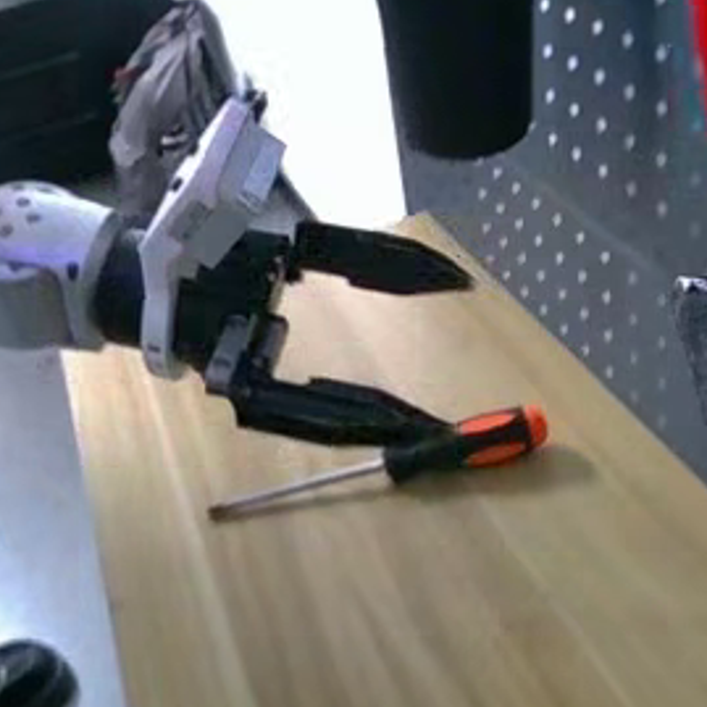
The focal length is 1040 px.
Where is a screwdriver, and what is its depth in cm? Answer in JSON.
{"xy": [495, 440], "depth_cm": 53.4}
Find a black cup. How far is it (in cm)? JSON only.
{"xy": [448, 114], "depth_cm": 46.0}
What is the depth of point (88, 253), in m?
0.41
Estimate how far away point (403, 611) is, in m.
0.46
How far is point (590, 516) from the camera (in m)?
0.49
